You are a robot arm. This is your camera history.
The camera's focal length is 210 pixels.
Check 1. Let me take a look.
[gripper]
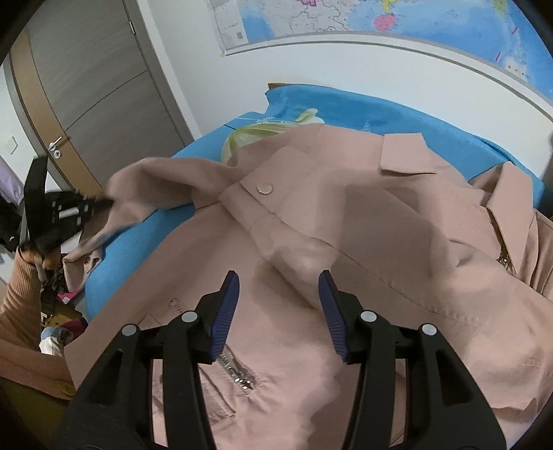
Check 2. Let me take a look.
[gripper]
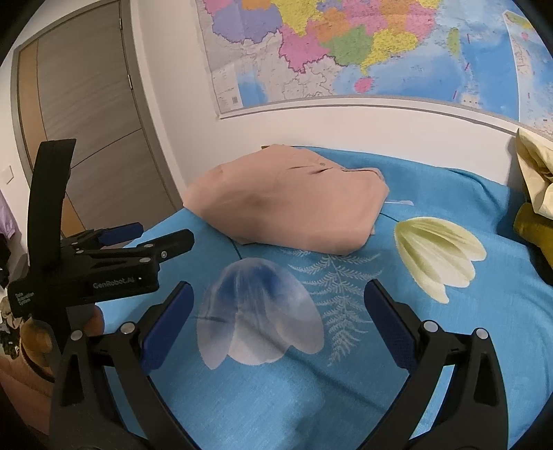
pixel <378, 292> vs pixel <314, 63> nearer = pixel <378, 292>
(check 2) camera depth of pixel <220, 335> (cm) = 17.0
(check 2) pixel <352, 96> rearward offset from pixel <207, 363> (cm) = 18.3
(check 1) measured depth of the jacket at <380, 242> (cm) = 14.5
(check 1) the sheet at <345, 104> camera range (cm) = 31.2
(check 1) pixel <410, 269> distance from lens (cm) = 13.0
